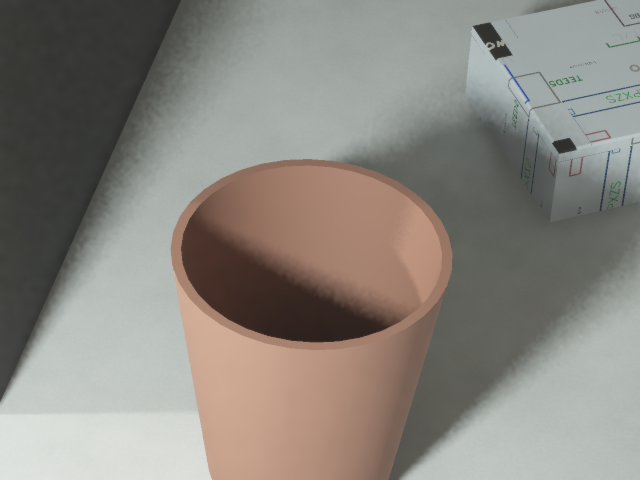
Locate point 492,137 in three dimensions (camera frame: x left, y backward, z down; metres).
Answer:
(-0.061, -0.958, -0.036)

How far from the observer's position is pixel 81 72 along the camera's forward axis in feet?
2.87

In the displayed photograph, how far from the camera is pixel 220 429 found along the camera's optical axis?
797 mm

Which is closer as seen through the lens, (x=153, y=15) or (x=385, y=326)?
(x=385, y=326)

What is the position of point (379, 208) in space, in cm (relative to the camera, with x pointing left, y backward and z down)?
(-1.8, -80.8, -0.9)

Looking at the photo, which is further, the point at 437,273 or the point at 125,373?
the point at 125,373

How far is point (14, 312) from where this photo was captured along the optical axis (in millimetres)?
848

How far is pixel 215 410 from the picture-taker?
791 millimetres

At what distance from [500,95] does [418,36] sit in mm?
67

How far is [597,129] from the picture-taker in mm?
913

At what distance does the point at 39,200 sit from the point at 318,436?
13.3 centimetres

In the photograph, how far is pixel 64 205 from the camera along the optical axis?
88.7 centimetres

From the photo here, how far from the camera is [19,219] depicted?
832mm

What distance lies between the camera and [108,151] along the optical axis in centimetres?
93.6

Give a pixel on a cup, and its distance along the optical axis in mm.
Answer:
[307, 286], 832 mm

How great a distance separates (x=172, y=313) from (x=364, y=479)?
0.11 m

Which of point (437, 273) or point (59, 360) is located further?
point (59, 360)

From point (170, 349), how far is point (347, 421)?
0.363 ft
